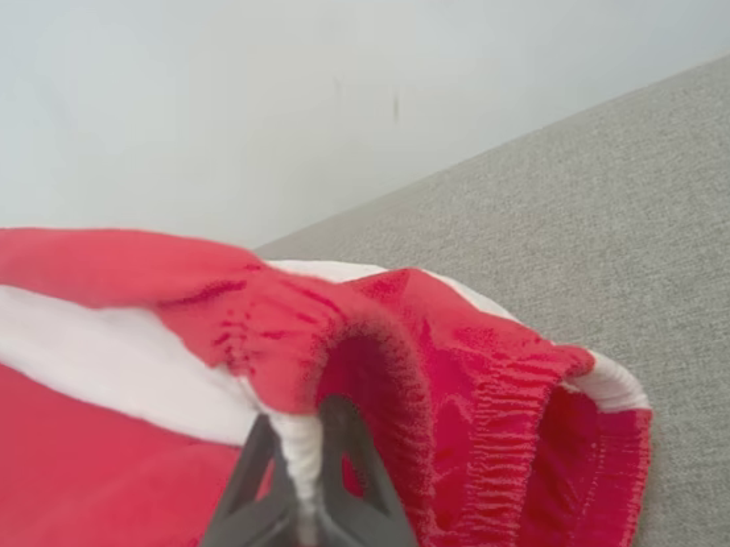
What's the depth to the point at <683, 95>?
A: 15.6 cm
B: 33.6 cm
B
Looking at this photo, what's the depth of the point at <28, 65>?
A: 59.3 cm
B: 36.2 cm
C: 97.0 cm
A
Under 37 cm from the camera, the point at <721, 289>?
A: No
B: Yes
B
Please report the distance between the lens and the point at <609, 116>.
A: 16.1 cm
B: 35.3 cm
B
Is the point at <351, 226> farther from the camera than the point at <95, 82>?
A: No
B: Yes
A
